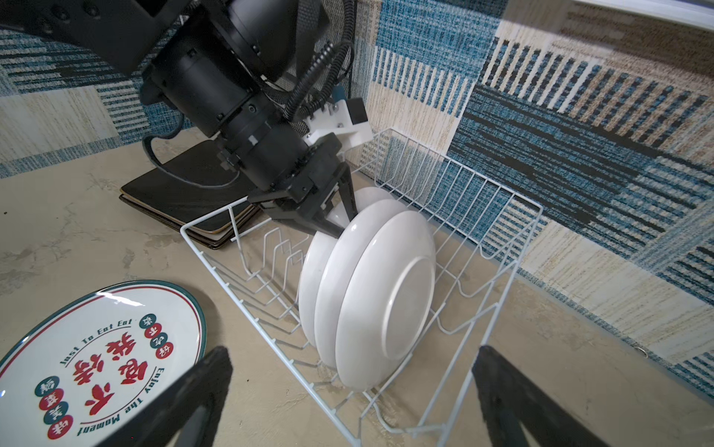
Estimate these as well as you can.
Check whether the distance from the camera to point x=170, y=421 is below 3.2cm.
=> No.
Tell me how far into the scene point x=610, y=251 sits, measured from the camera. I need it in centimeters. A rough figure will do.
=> 40cm or so.
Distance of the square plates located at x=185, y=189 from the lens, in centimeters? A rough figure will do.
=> Looks like 45cm.
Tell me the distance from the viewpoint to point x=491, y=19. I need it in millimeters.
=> The depth is 371mm.
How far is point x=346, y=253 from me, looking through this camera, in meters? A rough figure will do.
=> Approximately 0.23m.
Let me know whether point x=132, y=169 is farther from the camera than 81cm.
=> No.
